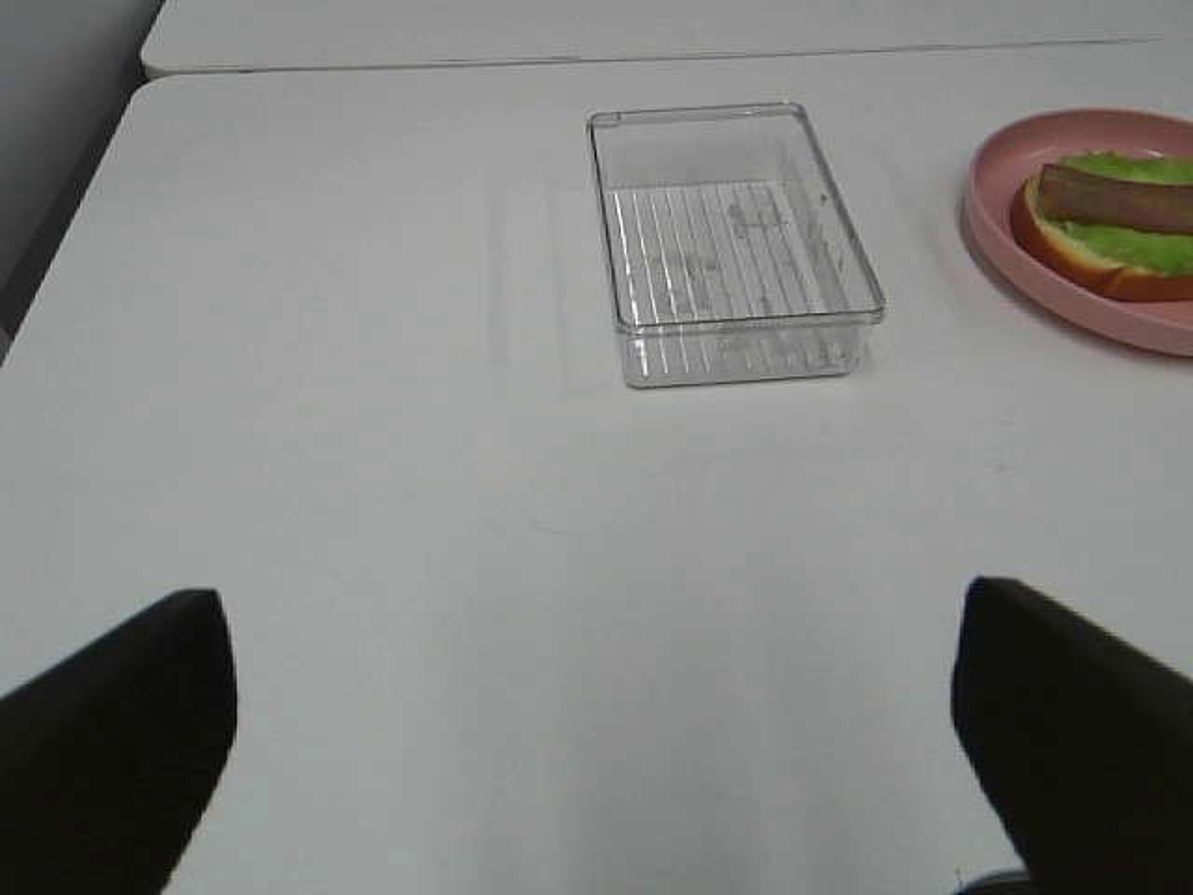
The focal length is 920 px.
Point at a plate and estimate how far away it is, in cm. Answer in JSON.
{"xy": [1013, 153], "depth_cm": 58.8}
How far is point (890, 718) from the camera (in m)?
0.362
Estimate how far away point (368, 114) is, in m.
0.650
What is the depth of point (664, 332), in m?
0.450
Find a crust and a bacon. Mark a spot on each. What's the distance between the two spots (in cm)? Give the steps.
Crust: pixel (1100, 275), depth: about 50.5 cm
Bacon: pixel (1078, 196), depth: about 53.1 cm
Difference across the image: about 4.8 cm
Depth difference = 53.1 - 50.5 = 2.6 cm
Total distance = sqrt(difference across the image^2 + depth difference^2) = sqrt(4.8^2 + 2.6^2) = 5.5 cm
